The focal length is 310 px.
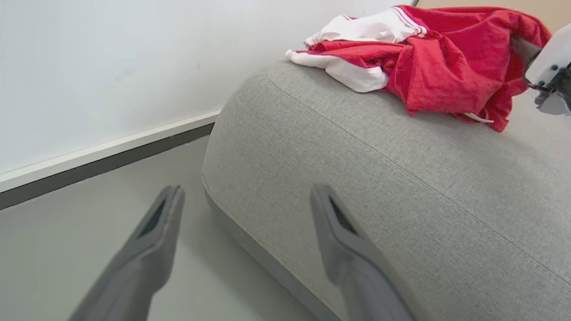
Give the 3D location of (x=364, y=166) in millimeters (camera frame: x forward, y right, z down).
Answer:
(377, 89, 7)

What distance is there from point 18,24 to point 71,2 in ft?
0.240

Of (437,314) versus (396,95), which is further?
(396,95)

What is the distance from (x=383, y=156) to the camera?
0.376 metres

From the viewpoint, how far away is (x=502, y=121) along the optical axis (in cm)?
45.2

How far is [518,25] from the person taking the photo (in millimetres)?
405

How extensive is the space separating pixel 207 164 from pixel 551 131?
530mm

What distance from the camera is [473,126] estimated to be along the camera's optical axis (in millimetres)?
441

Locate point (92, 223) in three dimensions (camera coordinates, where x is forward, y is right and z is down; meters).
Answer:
(0.509, -0.342, 0.113)

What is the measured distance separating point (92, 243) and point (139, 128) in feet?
0.824

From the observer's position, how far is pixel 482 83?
40.8 centimetres

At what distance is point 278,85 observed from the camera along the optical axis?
43.0 centimetres

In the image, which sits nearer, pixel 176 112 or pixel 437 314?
pixel 437 314

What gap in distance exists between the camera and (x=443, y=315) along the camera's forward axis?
1.167 feet

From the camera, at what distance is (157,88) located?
1.968ft

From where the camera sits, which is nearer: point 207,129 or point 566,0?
point 207,129

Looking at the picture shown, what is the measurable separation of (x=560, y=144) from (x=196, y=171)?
0.638 m
